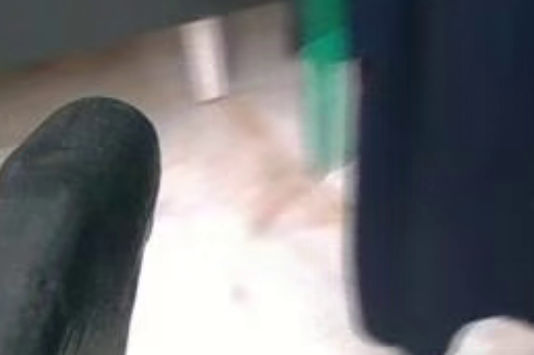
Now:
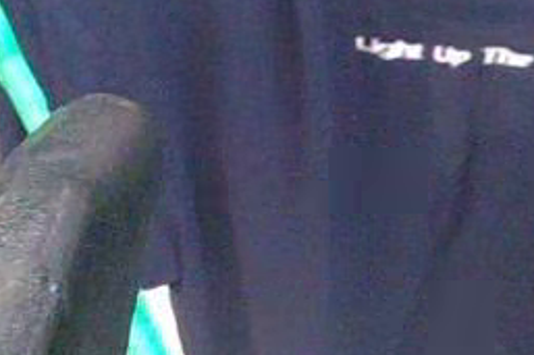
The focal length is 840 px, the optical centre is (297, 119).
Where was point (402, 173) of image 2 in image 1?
out of view
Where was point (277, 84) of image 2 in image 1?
out of view
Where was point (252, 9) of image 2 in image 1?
out of view
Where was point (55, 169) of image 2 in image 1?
on the gripper
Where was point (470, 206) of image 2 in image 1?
out of view
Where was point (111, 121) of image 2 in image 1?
on the gripper
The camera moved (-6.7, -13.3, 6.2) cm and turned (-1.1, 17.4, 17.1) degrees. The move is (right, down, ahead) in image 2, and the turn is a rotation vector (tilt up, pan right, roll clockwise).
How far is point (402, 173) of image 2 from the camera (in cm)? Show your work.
In image 1: out of view, so can't triangulate
Depth: about 41.1 cm
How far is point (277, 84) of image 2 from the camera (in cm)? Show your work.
In image 1: out of view, so can't triangulate
Depth: about 37.1 cm
